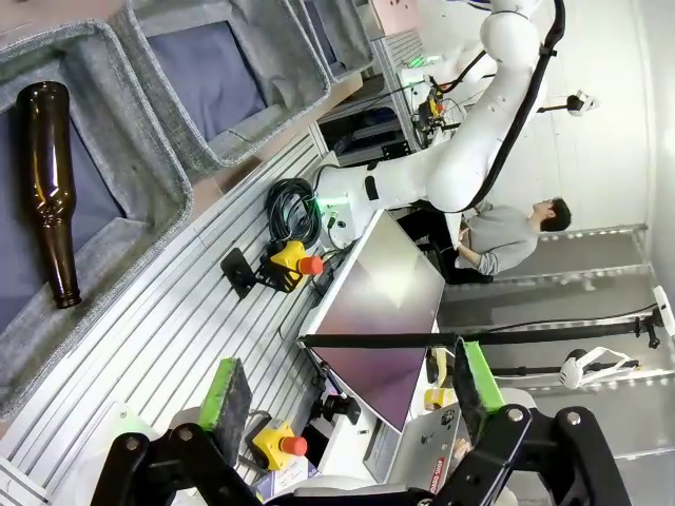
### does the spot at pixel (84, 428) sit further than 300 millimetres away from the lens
Yes

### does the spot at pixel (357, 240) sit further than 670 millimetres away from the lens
Yes

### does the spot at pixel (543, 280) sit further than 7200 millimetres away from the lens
No

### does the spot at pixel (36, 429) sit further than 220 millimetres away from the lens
Yes

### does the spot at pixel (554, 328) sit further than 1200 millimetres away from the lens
No

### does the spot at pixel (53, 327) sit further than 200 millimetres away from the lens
Yes

